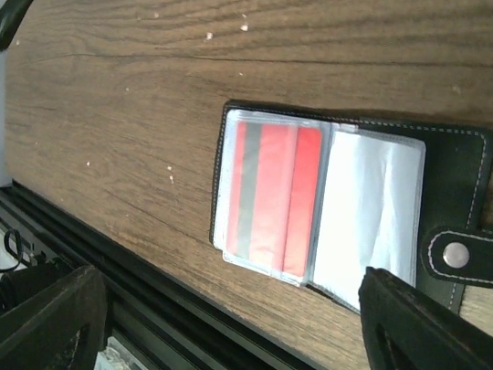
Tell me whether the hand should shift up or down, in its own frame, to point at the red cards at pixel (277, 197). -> down
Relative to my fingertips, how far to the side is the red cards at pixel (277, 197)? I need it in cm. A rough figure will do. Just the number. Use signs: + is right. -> 3
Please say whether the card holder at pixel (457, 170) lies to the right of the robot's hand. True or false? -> True.
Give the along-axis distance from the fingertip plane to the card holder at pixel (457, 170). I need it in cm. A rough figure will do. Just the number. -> 7
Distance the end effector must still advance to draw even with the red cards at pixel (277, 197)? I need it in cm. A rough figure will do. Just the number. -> 11
